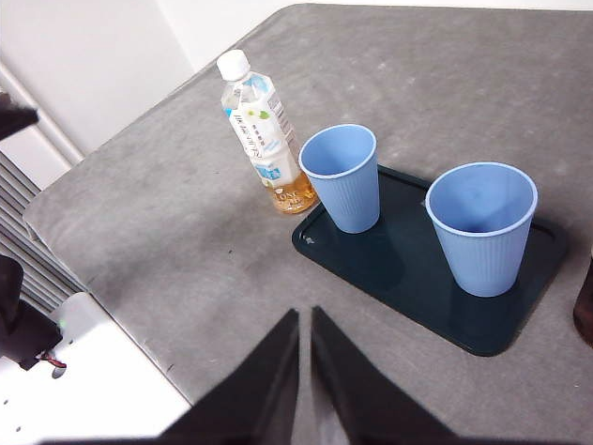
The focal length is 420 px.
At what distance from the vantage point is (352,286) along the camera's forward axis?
1.491 feet

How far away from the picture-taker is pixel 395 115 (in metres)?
0.62

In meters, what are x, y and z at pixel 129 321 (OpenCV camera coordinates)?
(-0.206, 0.122, 0.528)

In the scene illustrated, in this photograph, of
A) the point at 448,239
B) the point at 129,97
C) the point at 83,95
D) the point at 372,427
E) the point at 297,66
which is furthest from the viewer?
the point at 129,97

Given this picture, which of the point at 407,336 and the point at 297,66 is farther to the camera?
the point at 297,66

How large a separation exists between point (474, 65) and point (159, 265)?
541 millimetres

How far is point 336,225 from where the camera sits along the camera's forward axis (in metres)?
0.51

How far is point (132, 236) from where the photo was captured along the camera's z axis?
63.8cm

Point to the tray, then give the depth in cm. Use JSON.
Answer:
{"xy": [394, 264], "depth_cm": 45.0}

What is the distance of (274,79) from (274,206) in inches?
13.59

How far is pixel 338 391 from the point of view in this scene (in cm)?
7.9

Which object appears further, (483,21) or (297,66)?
(297,66)

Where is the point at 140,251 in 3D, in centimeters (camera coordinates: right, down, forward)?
(-22.3, 4.1, 60.9)

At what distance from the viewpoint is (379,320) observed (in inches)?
16.49

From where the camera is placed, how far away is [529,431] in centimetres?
32.0

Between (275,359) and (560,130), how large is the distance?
1.751ft

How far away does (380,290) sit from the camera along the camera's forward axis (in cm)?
43.4

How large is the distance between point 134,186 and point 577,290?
643 mm
